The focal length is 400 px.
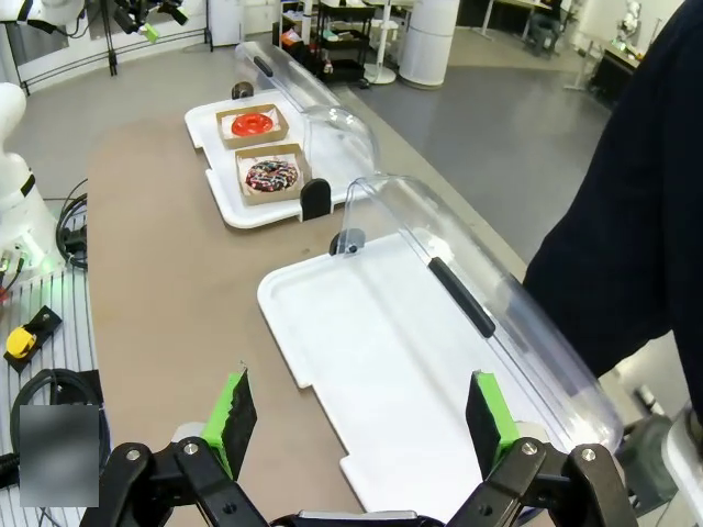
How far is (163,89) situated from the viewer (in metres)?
2.617

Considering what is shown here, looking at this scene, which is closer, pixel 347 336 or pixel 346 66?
pixel 347 336

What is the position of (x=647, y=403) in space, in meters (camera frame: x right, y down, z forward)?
(1.409, 0.624, 1.451)

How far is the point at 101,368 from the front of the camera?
0.463 meters

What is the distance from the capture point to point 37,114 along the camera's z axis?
2371mm

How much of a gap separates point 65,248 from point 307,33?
102.83 inches

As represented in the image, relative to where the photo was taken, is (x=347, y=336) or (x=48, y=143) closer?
(x=347, y=336)

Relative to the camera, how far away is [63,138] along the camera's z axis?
7.021 ft

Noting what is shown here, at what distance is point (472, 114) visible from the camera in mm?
2903

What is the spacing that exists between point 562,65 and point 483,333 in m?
5.823

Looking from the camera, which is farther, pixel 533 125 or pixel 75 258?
pixel 533 125

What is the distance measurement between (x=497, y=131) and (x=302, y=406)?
2879mm

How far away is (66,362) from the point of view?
0.599m

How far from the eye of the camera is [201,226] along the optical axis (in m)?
0.645

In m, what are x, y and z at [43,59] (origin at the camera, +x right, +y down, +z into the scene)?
(-2.905, -2.003, 2.511)

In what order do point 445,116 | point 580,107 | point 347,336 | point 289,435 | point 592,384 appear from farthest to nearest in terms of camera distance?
point 580,107, point 445,116, point 347,336, point 289,435, point 592,384

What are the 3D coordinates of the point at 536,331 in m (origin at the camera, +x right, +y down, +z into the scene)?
(0.181, 0.057, 0.359)

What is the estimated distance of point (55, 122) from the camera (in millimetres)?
2281

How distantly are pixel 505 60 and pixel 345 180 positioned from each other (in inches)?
175.88

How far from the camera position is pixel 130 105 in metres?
2.434

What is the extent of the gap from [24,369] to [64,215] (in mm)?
385

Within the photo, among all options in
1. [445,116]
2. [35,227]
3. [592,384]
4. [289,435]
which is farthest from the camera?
[445,116]

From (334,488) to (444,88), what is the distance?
3.436 meters
